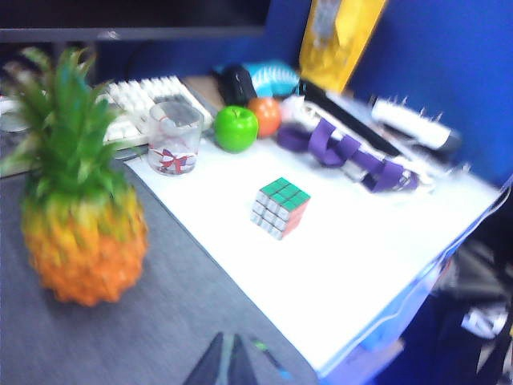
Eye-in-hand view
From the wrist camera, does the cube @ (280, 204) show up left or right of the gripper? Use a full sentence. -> Relative to my fingers, the cube @ (280, 204) is on my right.
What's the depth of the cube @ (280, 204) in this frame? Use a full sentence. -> The cube @ (280, 204) sits 48.8 cm from the camera.
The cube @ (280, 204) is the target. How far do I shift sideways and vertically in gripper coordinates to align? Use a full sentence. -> The in-plane displacement from the gripper axis to the cube @ (280, 204) amounts to 2.9 cm to the right and 17.0 cm down.
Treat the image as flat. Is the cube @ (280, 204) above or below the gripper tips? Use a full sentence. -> The cube @ (280, 204) appears above the gripper tips in the image.
